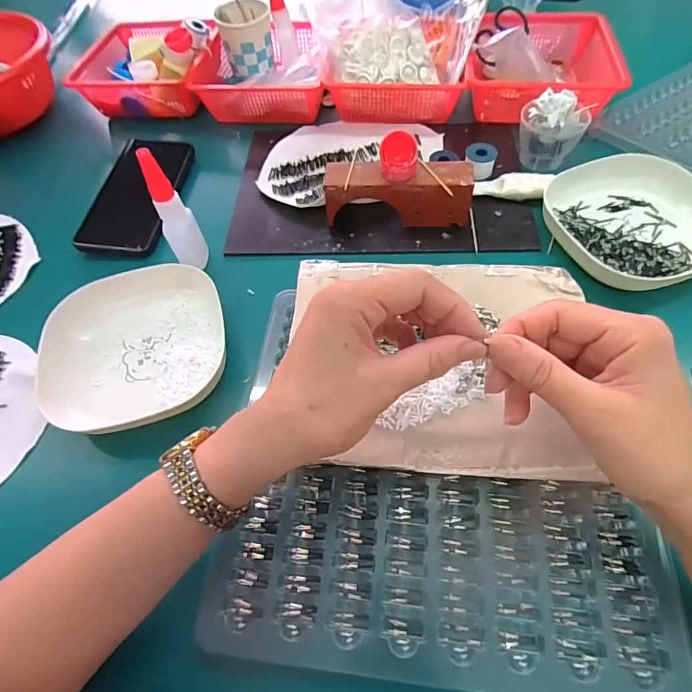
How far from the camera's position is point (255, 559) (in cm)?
27.0

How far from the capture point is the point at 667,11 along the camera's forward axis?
1320 mm

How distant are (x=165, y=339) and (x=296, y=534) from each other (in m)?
0.20

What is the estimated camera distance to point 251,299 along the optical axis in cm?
38.6

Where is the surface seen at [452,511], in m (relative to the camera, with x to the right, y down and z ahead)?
(0.068, 0.107, 0.277)

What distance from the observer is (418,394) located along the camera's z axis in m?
0.30

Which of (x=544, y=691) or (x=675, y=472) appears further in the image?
(x=544, y=691)

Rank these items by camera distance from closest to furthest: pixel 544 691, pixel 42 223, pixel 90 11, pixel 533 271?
1. pixel 544 691
2. pixel 533 271
3. pixel 42 223
4. pixel 90 11

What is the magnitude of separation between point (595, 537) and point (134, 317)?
0.38m

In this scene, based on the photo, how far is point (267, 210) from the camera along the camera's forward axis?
441 mm

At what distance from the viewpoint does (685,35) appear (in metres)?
1.32

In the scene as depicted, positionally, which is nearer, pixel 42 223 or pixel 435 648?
pixel 435 648

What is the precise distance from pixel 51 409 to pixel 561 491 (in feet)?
1.17

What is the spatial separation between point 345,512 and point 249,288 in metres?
0.21

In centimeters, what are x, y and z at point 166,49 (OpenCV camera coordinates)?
(-20.7, -34.1, 49.5)

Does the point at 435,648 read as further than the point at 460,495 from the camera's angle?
No

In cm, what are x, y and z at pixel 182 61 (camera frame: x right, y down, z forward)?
(-19.2, -33.4, 50.5)

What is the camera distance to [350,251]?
40.8cm

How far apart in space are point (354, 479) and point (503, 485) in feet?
0.32

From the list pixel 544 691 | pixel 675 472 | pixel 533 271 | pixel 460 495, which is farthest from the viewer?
pixel 533 271

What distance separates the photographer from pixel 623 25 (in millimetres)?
1373

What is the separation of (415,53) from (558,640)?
53.1 centimetres

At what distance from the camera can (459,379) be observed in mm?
304
